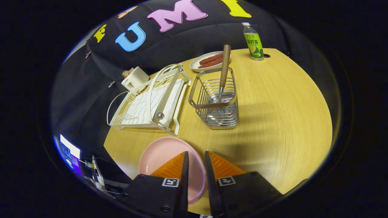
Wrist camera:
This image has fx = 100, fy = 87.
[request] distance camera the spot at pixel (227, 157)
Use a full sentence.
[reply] The range from the camera to the spot at pixel (227, 157) is 168mm.
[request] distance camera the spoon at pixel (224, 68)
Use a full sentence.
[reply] The range from the camera to the spoon at pixel (224, 68) is 163mm.
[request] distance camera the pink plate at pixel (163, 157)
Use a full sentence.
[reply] The range from the camera to the pink plate at pixel (163, 157) is 207mm.
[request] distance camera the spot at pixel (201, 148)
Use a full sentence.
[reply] The range from the camera to the spot at pixel (201, 148) is 204mm.
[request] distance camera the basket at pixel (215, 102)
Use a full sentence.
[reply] The range from the camera to the basket at pixel (215, 102) is 153mm.
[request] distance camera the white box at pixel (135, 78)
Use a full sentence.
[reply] The range from the camera to the white box at pixel (135, 78) is 491mm.
